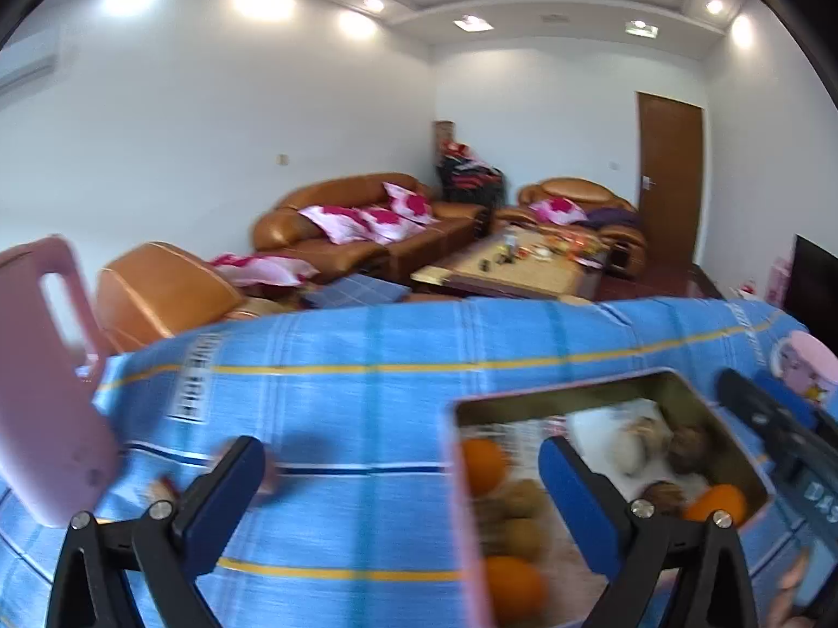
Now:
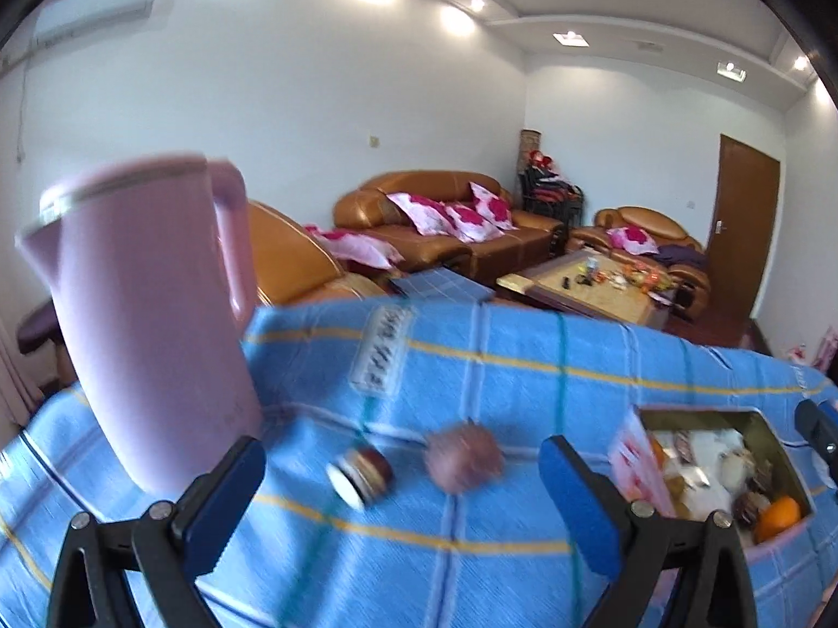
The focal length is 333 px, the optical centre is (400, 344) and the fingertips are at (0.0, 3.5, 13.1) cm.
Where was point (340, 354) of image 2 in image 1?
[164, 389]
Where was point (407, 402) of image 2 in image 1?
[214, 427]
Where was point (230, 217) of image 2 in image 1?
[68, 284]
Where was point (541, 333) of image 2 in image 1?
[349, 331]
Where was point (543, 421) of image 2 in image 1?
[352, 430]
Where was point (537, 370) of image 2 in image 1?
[343, 374]
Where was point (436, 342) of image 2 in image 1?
[239, 363]
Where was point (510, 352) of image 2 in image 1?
[314, 359]
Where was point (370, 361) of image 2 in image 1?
[181, 393]
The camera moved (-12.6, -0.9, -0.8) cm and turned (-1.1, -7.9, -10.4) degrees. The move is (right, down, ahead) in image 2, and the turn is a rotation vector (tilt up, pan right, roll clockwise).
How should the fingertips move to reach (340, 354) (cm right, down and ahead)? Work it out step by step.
Same point in image 1: (164, 389)
Lens distortion: too large to triangulate
Estimated depth ≈ 27.4 cm
Right of the camera = (x - centre x) * depth / focal length = (340 - 400) * 27.4 / 333 = -4.9 cm
Down from the camera = (y - centre y) * depth / focal length = (354 - 344) * 27.4 / 333 = 0.8 cm
Offset = (right, down, depth) - fingertips = (-4.9, 0.8, 27.4) - (0.0, 3.5, 13.1) = (-4.9, -2.7, 14.3) cm
Would closing now pinch that exact spot? no
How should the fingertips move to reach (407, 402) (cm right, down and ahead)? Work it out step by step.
Same point in image 1: (214, 427)
Lens distortion: too large to triangulate
Estimated depth ≈ 25.4 cm
Right of the camera = (x - centre x) * depth / focal length = (407 - 400) * 25.4 / 333 = 0.5 cm
Down from the camera = (y - centre y) * depth / focal length = (402 - 344) * 25.4 / 333 = 4.4 cm
Offset = (right, down, depth) - fingertips = (0.5, 4.4, 25.4) - (0.0, 3.5, 13.1) = (0.5, 0.9, 12.3) cm
Would closing now pinch that exact spot? no
